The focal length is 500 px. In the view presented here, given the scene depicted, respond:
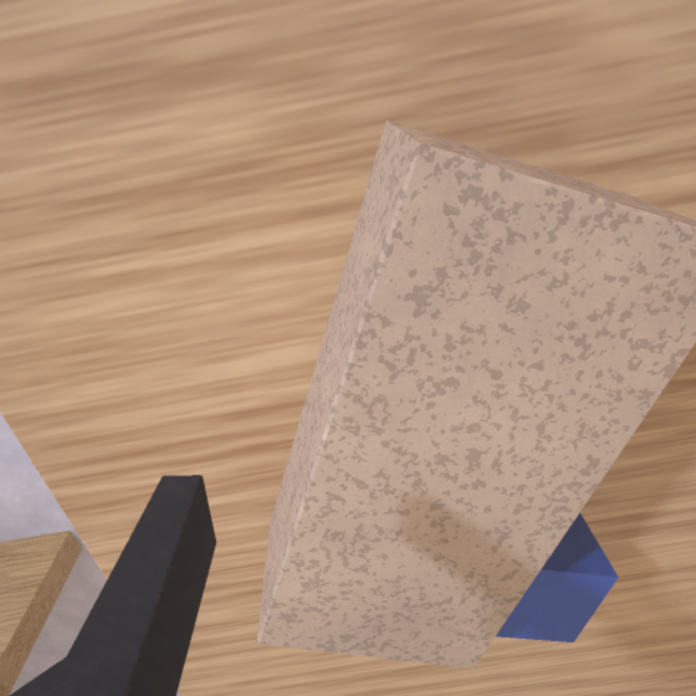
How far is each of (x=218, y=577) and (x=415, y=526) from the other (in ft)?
0.409

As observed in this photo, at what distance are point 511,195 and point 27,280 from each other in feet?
0.467

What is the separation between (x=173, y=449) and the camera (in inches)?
7.42

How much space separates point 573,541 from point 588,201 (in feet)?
0.457

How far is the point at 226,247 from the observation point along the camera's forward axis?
0.152m

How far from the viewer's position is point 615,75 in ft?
0.443

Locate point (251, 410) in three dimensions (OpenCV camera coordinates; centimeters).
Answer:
(-3.5, 2.3, 18.2)

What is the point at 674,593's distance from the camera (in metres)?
0.247

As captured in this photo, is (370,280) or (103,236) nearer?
(370,280)

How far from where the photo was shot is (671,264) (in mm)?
107

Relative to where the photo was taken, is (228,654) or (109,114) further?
(228,654)

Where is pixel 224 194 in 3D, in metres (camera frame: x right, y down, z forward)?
(-0.036, -0.044, 0.145)

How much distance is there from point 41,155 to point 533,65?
135 mm

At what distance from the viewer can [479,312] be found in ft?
0.361

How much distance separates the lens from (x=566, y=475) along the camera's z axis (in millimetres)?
135

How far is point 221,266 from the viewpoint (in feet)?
0.509

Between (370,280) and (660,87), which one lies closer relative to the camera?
(370,280)
